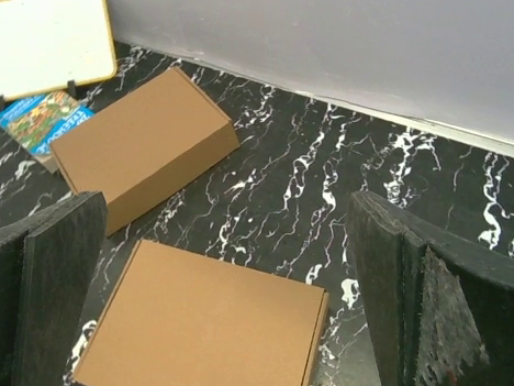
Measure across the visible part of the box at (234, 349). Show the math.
Physical size ≈ 26.0 cm
Opposite edges: (103, 314), (310, 370)
Size in the image = √((310 - 103)² + (370 - 314)²) = 214 px
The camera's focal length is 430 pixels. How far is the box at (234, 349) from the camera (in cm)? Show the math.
Distance from the camera = focal length × physical size / size in the image = 430 × 26.0 / 214 = 52.2 cm
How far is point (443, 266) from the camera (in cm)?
8.0
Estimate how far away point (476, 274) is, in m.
0.071
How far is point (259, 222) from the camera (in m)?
0.645
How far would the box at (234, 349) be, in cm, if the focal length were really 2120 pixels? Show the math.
Distance from the camera = focal length × physical size / size in the image = 2120 × 26.0 / 214 = 257.6 cm
